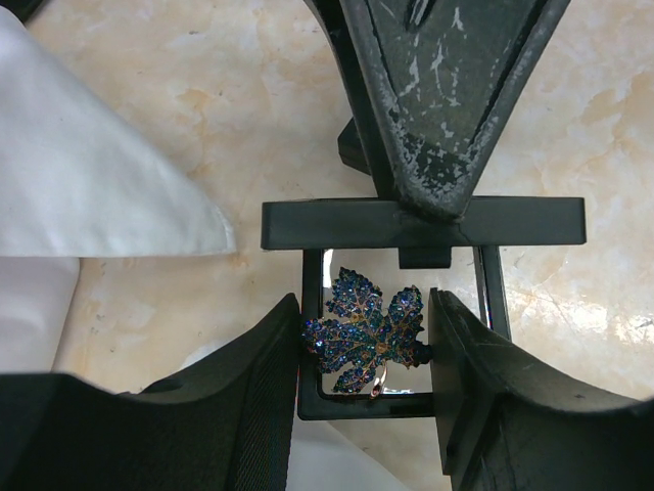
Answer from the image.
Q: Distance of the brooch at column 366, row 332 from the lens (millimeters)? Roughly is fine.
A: 136 millimeters.
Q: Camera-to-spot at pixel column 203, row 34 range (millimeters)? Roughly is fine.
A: 301 millimeters.
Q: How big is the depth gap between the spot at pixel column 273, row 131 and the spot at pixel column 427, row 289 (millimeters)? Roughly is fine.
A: 54 millimeters.
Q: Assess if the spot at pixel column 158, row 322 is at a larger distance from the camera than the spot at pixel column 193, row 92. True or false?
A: False.
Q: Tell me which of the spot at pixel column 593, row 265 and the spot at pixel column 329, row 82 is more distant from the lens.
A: The spot at pixel column 329, row 82.
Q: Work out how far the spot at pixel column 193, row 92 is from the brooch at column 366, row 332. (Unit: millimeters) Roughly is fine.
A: 212 millimeters.
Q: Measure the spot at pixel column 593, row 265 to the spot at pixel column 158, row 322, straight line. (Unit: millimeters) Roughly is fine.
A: 212 millimeters.
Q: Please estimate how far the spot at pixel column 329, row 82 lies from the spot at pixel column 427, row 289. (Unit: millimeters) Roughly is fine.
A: 142 millimeters.
